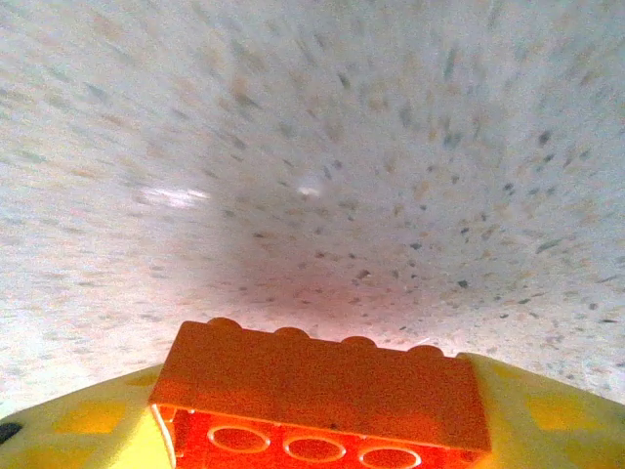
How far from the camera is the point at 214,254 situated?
103 mm

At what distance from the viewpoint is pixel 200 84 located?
0.077 m

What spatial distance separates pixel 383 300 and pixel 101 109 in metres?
0.083

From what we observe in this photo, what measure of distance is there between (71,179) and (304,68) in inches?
2.51

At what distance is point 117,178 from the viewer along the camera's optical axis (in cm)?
9.2

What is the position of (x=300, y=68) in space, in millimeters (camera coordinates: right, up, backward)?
(-3, 33, -73)

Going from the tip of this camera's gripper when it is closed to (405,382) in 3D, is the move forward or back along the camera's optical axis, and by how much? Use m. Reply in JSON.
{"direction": "back", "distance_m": 0.018}

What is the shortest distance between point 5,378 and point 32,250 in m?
0.081

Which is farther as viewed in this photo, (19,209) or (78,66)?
(19,209)

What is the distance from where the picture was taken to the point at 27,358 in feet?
0.466

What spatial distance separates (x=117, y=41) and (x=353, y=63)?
0.046 metres

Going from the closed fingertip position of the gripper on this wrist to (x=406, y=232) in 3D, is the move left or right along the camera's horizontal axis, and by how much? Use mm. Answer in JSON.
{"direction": "right", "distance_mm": 21}

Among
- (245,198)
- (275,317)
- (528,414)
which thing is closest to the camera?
(528,414)

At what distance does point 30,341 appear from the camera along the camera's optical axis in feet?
0.444

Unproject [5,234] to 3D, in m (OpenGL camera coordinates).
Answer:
(-0.087, 0.001, -0.106)

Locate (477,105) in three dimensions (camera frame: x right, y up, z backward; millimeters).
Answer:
(32, 26, -73)

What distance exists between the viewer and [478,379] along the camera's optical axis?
8.0cm

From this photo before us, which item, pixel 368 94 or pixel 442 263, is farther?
pixel 442 263

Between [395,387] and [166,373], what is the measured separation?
0.044m

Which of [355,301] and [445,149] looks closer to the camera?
[445,149]

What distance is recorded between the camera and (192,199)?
0.305ft

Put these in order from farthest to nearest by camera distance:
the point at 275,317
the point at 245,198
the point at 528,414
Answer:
the point at 275,317 → the point at 245,198 → the point at 528,414

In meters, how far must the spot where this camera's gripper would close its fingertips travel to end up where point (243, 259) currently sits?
0.037

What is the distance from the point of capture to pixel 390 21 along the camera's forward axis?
0.219 ft

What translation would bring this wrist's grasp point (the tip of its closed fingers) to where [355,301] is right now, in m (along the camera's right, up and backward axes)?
(0.010, 0.017, -0.014)

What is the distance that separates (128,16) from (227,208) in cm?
4.3

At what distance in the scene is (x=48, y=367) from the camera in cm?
14.5
